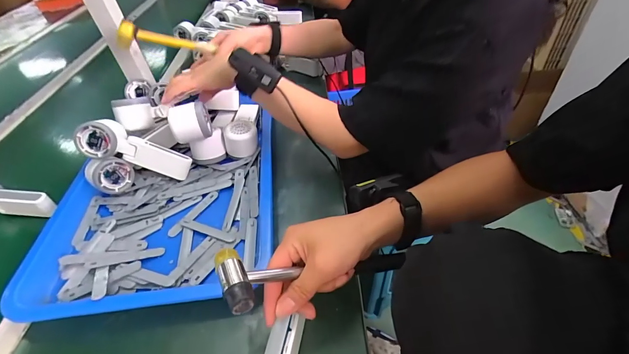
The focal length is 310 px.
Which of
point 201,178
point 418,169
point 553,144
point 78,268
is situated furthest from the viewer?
point 418,169

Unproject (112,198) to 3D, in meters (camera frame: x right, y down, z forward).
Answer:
(-0.334, 0.036, 0.510)

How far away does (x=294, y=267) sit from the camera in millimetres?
313

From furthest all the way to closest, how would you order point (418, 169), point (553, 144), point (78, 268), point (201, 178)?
point (418, 169) > point (201, 178) > point (78, 268) > point (553, 144)

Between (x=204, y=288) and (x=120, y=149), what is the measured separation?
29.7cm

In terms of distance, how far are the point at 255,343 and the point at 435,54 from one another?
1.359 feet

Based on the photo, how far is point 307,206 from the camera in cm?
48.5

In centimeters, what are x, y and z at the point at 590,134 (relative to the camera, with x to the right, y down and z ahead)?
(28.9, -4.5, 32.3)

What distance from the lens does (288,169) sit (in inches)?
22.05

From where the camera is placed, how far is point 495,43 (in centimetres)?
38.4

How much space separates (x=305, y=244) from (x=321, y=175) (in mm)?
247

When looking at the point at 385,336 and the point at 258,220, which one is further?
the point at 385,336

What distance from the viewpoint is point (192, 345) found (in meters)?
0.352

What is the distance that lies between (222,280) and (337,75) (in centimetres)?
134.0

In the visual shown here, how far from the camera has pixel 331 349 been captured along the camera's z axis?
338 mm

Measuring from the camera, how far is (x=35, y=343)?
0.364 m

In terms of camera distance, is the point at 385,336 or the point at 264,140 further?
the point at 385,336

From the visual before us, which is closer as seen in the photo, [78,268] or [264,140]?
[78,268]

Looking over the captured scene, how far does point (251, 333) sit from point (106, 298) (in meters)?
0.172

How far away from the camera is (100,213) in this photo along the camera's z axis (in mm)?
494

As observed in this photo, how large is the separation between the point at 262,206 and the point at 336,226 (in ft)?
0.600

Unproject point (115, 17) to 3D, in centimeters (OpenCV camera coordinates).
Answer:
(-40.2, -32.2, 62.3)

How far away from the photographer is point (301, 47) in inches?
29.15
